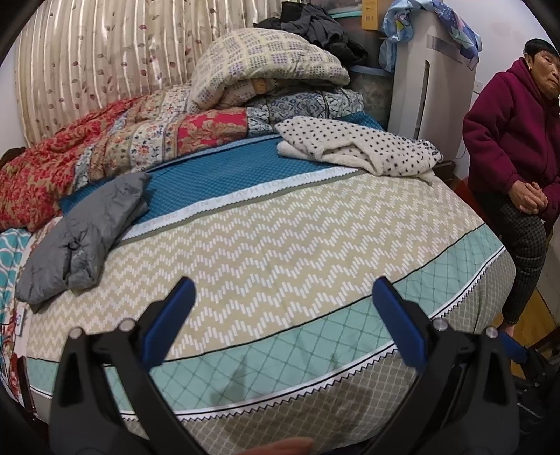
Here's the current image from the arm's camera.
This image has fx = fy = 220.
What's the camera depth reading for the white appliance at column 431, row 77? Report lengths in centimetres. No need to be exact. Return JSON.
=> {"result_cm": 48}
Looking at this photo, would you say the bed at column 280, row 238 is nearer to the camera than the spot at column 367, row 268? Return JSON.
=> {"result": false}
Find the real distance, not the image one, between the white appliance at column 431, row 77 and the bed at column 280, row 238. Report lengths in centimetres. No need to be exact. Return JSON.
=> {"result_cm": 75}
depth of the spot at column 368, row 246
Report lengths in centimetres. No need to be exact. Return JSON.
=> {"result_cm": 35}
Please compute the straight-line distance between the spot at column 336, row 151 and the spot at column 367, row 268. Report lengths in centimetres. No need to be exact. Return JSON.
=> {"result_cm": 34}
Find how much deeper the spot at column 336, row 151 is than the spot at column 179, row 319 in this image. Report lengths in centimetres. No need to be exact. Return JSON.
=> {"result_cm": 45}
